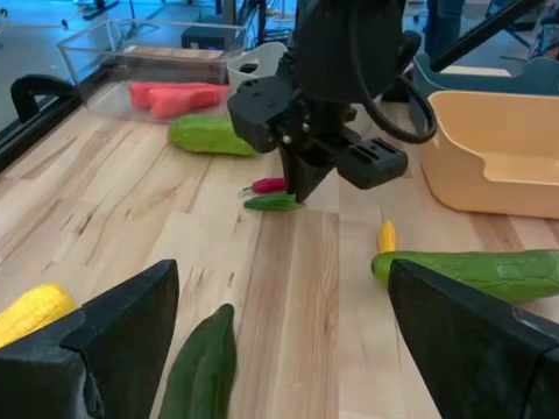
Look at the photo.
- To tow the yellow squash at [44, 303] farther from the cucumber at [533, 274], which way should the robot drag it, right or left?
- left
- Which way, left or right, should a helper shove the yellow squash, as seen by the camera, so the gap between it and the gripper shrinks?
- right
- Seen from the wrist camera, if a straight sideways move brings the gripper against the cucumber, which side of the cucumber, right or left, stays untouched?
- right
